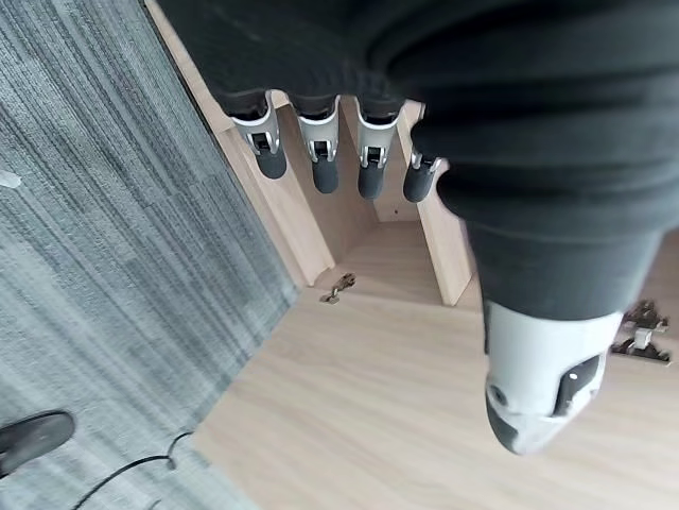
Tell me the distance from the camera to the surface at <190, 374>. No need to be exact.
0.70 m
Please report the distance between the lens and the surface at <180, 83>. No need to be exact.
0.65 m
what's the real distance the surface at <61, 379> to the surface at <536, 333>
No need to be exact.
0.71 m
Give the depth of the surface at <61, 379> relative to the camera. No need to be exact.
0.54 m
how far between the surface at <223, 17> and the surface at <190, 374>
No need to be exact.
0.75 m
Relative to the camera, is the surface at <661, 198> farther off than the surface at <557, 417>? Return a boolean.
false
